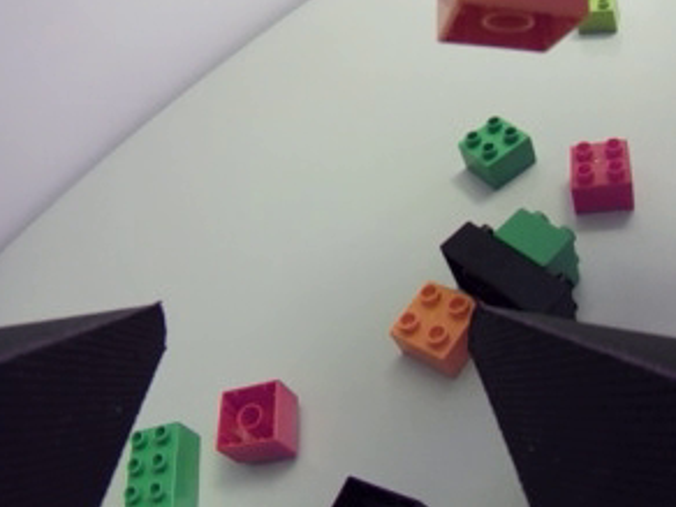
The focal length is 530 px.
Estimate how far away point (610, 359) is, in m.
0.061
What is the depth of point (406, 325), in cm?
21.8
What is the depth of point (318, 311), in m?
0.278
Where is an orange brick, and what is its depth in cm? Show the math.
Position in the image: (427, 332)
Edge pixels: (421, 359), (455, 290)
Size in pixels = √((455 - 421)² + (359 - 290)²) = 77 px
Real size ≈ 3.2 cm
Distance from the camera = focal length × real size / size in pixels = 530 × 3.2 / 77 = 22.0 cm
